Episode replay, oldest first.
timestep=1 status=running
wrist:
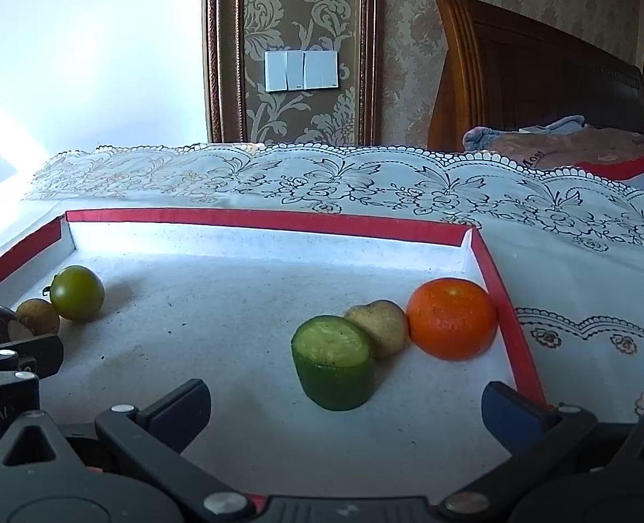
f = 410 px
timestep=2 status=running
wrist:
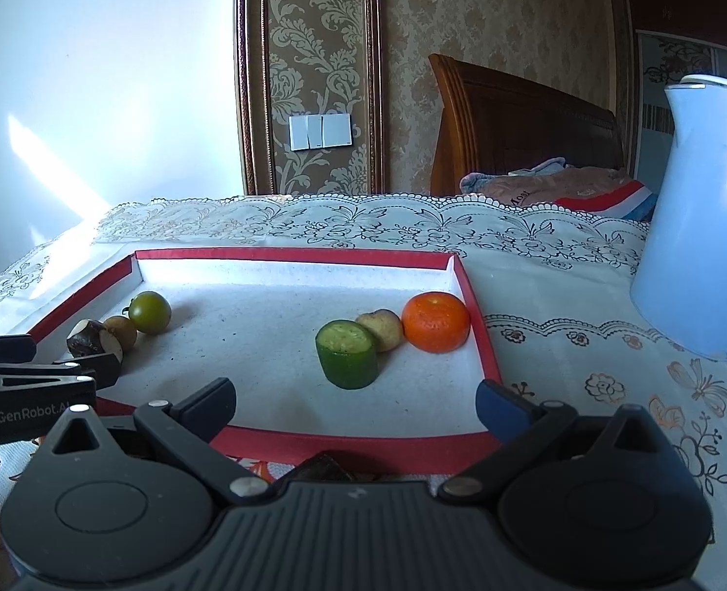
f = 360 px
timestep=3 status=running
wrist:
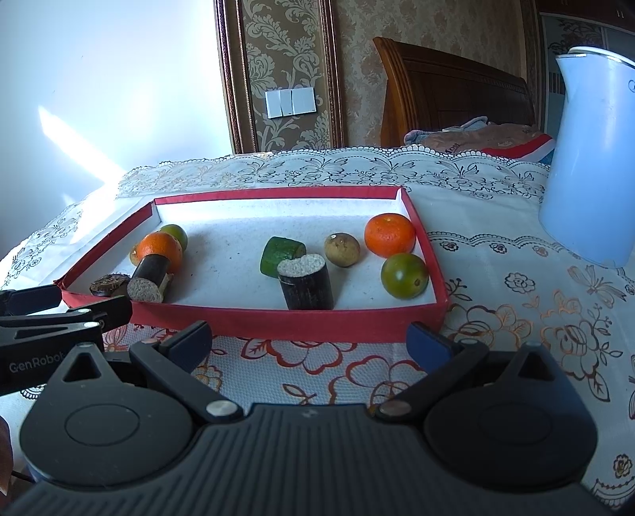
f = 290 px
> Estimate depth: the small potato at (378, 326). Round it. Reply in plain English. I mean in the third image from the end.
Approximately 7 inches.
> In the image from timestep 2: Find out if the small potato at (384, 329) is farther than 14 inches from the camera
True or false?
False.
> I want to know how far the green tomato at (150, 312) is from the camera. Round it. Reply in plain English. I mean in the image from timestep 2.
Depth: 9 inches.
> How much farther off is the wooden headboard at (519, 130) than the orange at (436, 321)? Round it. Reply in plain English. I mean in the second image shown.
That's about 39 inches.
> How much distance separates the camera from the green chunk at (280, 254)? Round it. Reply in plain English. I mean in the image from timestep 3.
9 inches, roughly.
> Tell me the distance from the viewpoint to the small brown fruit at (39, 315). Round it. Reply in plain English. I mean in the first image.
7 inches from the camera.
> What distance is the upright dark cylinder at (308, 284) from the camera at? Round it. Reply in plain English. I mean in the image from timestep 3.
Estimated at 7 inches.
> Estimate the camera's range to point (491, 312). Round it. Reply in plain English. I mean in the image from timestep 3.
7 inches, roughly.
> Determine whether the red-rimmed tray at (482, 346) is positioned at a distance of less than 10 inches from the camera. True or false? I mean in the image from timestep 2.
True.
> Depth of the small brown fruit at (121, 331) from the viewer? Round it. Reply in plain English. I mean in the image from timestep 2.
8 inches from the camera.
